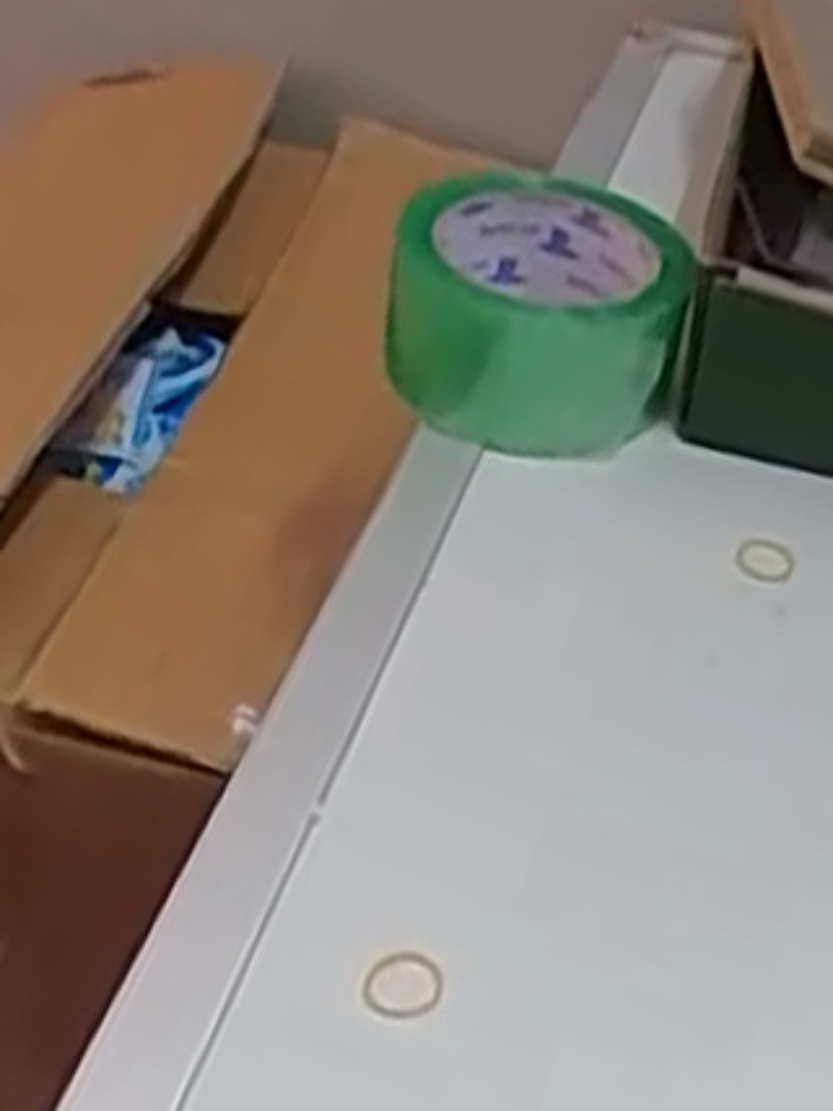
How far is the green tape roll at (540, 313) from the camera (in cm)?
63.2
